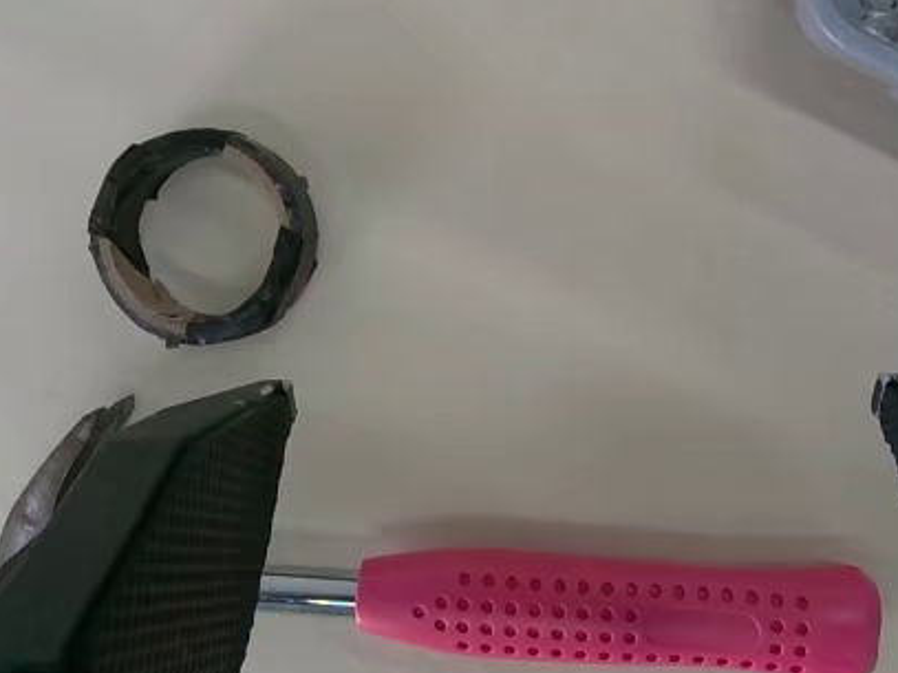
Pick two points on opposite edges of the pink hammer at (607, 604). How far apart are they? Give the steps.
Physical span ≈ 2.2 cm
Edges: (602, 665), (611, 559)
Span in pixels = √((611 − 602)² + (665 − 559)²) = 106 px
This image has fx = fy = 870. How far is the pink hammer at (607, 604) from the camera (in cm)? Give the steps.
Distance from the camera = focal length × physical span ÷ span in pixels = 870 × 2.2 ÷ 106 = 18.1 cm
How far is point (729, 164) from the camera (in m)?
0.17
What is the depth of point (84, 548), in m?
0.06
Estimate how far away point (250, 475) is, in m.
0.09
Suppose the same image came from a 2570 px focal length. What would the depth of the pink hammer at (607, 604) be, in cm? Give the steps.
Distance from the camera = focal length × physical span ÷ span in pixels = 2570 × 2.2 ÷ 106 = 53.3 cm
